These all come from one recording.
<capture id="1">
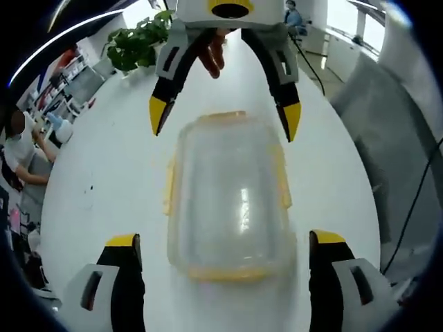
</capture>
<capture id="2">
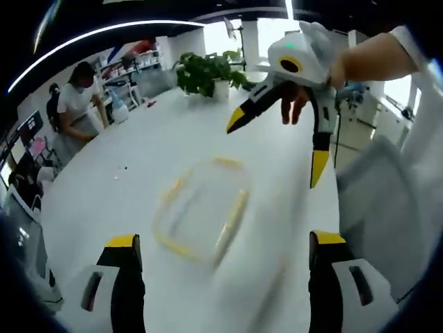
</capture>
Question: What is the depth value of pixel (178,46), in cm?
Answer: 416.3cm.

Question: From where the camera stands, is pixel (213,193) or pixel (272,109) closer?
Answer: Pixel (213,193).

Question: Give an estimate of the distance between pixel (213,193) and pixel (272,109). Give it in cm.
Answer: 50.2cm.

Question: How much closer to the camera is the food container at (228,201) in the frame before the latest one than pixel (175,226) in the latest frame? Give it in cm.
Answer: 5.9cm.

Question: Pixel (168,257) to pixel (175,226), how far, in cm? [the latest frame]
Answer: 6.7cm.

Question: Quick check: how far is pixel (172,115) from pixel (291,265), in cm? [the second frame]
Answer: 72.1cm.

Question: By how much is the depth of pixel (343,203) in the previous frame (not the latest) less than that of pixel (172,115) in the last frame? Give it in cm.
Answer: 48.2cm.

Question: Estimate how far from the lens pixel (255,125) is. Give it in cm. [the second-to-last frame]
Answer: 26.0cm.

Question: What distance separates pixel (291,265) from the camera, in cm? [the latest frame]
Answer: 18.6cm.

